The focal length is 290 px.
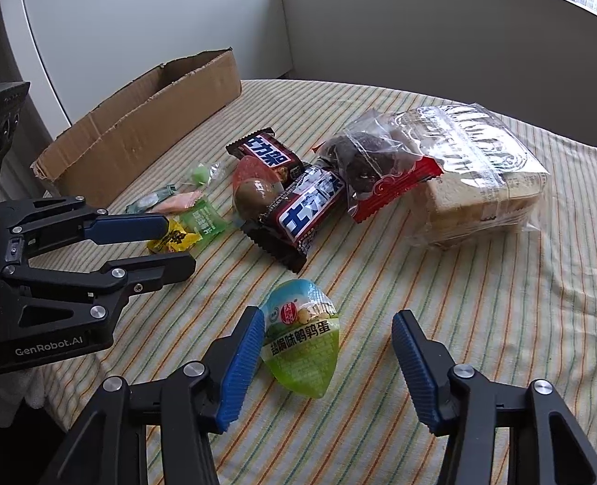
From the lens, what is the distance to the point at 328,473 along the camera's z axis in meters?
0.089

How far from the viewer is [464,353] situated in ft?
0.355

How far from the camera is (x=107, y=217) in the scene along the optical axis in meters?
0.151

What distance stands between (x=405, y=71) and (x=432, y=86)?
0.077 m

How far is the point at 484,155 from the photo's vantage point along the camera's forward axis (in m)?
0.133

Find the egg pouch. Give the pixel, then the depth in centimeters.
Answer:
(303,343), 10.9 centimeters

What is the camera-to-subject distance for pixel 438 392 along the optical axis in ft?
0.211

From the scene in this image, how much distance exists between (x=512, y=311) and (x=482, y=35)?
0.643 m

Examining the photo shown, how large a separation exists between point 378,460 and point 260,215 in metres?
0.138

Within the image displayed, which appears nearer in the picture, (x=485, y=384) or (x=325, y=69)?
(x=485, y=384)

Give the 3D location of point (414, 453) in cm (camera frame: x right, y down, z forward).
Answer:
(4.5, 8.7, 8.6)

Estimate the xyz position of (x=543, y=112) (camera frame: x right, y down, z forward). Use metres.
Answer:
(0.572, -0.315, 0.442)

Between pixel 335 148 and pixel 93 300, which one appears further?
pixel 335 148

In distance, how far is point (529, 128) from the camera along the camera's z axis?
206 millimetres

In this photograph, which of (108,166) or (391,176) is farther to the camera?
(108,166)

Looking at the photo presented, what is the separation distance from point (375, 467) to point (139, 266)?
144mm

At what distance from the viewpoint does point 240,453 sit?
99 mm

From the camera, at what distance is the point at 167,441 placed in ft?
0.162
